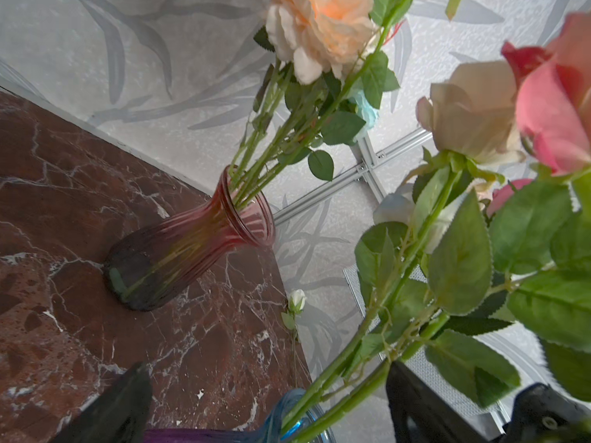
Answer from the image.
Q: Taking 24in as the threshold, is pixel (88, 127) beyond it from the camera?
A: No.
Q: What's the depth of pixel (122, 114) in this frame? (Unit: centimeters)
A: Roughly 43.8cm.
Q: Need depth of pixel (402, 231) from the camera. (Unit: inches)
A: Roughly 8.5in.
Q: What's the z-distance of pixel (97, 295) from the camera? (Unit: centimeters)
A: Roughly 30.4cm.
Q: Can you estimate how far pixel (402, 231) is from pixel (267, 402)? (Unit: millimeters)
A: Roughly 458mm.
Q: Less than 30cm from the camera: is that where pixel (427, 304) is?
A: Yes.
